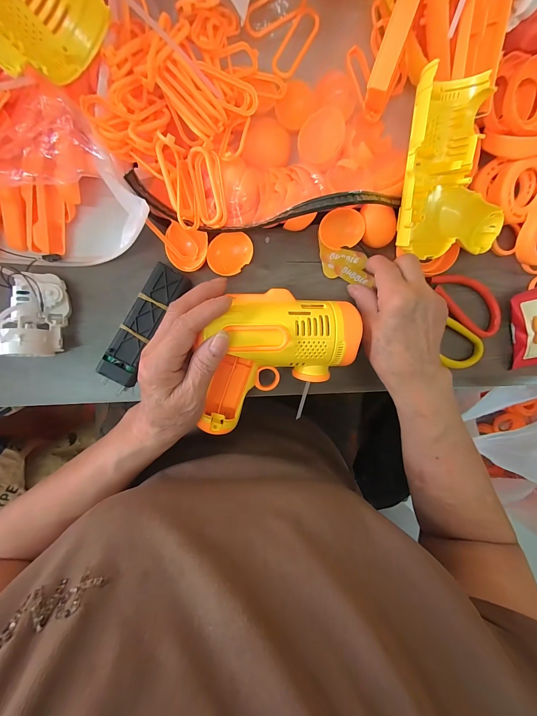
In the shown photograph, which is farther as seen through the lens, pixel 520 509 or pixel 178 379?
pixel 520 509

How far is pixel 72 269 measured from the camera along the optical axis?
25.5 centimetres

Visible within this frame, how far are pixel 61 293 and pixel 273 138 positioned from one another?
22.3cm

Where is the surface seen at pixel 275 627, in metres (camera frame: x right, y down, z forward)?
(0.004, 0.134, 0.143)

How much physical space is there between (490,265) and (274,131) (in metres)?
0.264

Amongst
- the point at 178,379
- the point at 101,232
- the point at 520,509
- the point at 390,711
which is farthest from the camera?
the point at 520,509

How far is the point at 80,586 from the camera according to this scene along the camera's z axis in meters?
0.153

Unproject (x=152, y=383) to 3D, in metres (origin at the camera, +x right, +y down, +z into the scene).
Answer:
(-0.083, 0.018, 0.206)

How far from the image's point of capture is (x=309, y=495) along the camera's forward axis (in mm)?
215

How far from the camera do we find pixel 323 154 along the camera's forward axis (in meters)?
0.254

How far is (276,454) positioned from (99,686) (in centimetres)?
19.0

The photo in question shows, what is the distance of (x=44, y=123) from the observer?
204 mm

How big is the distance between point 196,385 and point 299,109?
0.261 metres

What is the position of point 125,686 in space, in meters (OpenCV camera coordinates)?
(-0.062, 0.143, 0.126)

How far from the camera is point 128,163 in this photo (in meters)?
0.231

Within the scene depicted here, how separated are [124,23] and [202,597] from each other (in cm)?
37.0

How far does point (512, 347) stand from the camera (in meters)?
0.318

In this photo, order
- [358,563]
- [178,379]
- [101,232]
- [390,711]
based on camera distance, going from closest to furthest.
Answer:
[390,711] < [358,563] < [178,379] < [101,232]

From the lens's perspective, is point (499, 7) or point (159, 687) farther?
point (499, 7)

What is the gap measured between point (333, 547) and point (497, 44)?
1.282 ft

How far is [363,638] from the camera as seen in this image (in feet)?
0.469

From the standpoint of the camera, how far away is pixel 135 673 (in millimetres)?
130

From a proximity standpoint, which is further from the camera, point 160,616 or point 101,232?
point 101,232
